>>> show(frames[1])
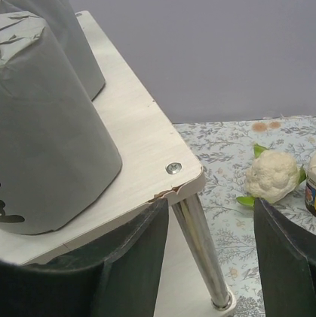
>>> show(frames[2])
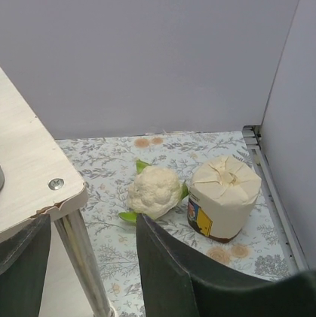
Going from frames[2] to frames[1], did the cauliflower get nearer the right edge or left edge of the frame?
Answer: right edge
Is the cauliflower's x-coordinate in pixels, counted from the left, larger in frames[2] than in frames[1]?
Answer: no
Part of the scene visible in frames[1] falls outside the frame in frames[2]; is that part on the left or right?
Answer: left
